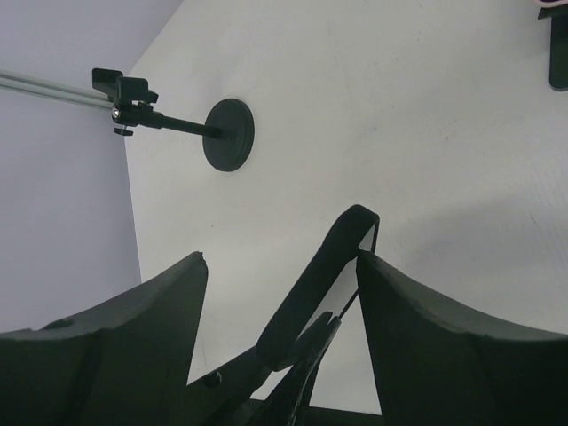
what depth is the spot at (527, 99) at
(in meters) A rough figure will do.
0.28 metres
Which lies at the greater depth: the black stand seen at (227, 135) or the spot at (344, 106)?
The black stand seen at (227, 135)
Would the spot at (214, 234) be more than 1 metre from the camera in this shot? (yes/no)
No
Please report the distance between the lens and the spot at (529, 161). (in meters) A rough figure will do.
0.28 metres
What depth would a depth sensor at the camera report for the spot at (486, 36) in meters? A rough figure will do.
0.30 metres
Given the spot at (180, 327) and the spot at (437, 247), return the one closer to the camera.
The spot at (180, 327)
